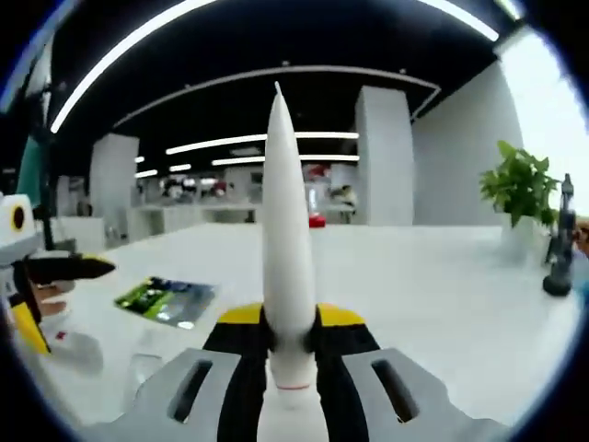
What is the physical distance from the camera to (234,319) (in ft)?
0.282

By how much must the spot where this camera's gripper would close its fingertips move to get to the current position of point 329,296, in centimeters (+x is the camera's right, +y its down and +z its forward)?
(4.6, 6.3, 15.4)

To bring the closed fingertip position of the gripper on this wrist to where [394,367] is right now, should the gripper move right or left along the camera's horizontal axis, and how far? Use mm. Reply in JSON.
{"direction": "right", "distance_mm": 23}

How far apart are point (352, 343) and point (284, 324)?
0.032 metres

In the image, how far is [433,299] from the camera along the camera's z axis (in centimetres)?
23.0

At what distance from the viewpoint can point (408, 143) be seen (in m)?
2.246

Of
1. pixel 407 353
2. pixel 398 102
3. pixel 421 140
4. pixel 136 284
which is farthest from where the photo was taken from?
pixel 421 140

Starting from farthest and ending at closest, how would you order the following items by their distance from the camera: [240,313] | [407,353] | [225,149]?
[225,149] → [407,353] → [240,313]

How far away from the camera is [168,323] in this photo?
0.186 metres

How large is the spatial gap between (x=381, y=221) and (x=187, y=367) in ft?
8.896

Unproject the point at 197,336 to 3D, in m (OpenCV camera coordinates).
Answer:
(-0.109, 0.134, 0.175)

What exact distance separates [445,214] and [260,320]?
3199 mm

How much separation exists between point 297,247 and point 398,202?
8.972ft

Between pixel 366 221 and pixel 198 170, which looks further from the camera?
pixel 198 170

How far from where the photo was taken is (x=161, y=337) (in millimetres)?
158

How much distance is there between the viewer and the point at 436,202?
2.540m

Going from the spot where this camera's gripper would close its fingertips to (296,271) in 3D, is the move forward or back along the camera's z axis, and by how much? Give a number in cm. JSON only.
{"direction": "back", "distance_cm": 4.7}

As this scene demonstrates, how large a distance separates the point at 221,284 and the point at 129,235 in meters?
3.761

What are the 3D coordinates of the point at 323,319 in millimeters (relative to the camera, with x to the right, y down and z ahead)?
(15, 49, 86)

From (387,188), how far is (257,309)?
8.798 feet

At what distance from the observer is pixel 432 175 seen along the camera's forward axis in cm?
265.5

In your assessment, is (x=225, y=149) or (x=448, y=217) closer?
(x=448, y=217)

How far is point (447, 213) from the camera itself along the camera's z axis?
7.323ft

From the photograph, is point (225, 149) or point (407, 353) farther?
point (225, 149)

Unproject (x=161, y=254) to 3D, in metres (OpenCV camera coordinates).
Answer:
(-0.371, 0.098, 0.456)

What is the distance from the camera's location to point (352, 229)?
83.2 centimetres

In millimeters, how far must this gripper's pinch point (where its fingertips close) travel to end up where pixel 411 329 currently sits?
162
